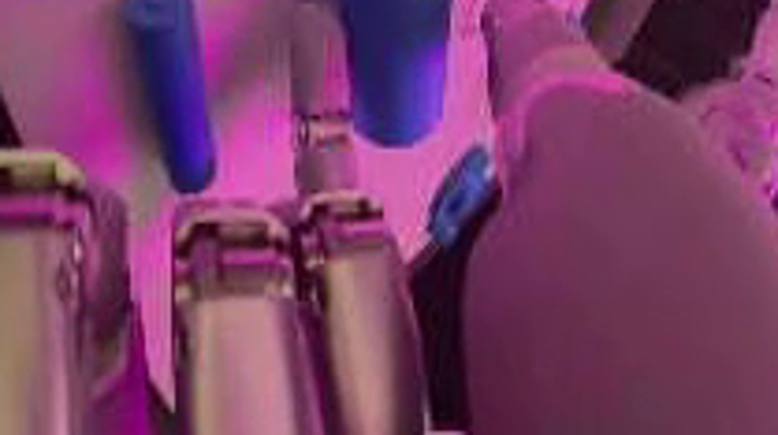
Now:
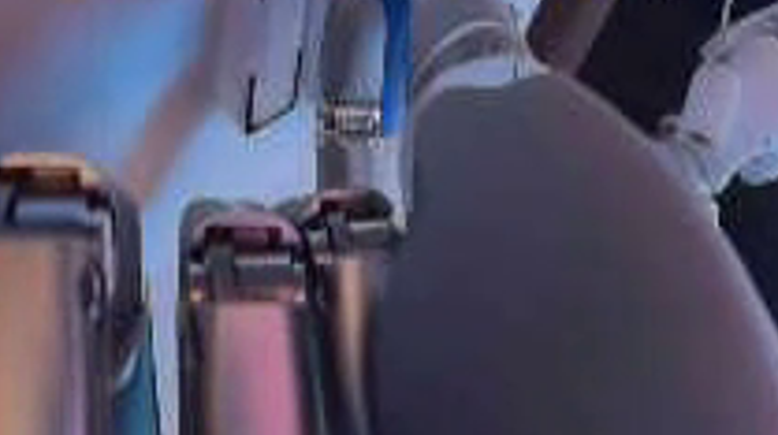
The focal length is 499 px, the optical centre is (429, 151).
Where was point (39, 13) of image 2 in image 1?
out of view
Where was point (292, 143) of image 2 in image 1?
hidden
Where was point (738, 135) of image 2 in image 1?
out of view
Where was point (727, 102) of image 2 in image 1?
out of view
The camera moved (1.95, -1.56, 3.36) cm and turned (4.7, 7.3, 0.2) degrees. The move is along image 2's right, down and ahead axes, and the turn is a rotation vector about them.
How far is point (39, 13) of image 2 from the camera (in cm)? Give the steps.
In image 1: out of view, so can't triangulate
Estimated depth ≈ 7.8 cm
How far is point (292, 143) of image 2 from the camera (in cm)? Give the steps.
In image 1: hidden, so can't triangulate
Estimated depth ≈ 18.4 cm
